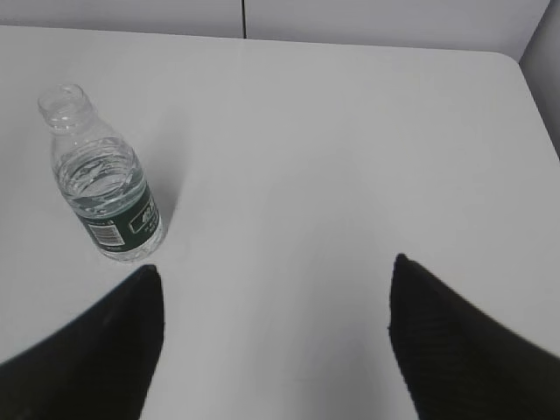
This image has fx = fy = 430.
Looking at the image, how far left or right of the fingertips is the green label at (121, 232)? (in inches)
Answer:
That's 4.9 inches left.
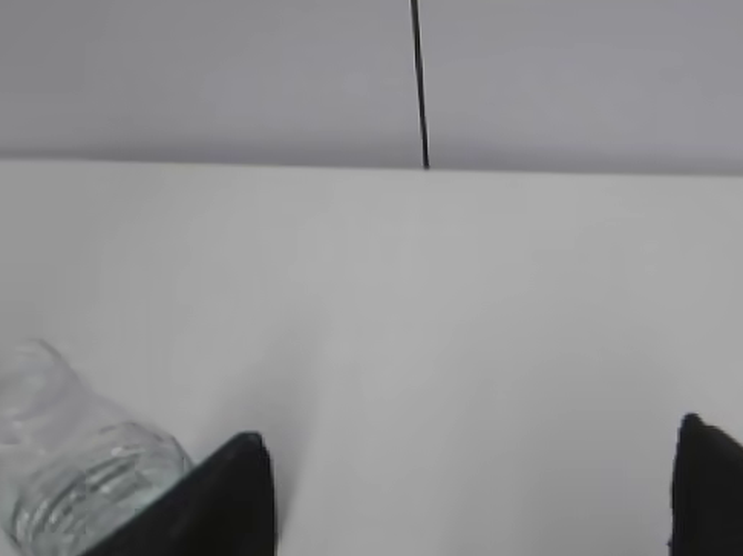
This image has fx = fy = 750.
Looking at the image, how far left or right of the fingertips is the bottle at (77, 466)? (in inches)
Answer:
That's 4.9 inches left.
